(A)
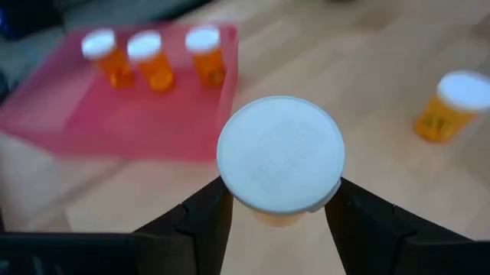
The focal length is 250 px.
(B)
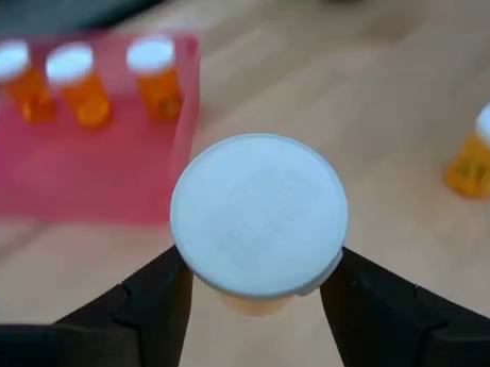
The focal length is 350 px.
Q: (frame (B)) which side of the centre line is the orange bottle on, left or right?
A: left
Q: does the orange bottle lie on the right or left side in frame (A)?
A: left
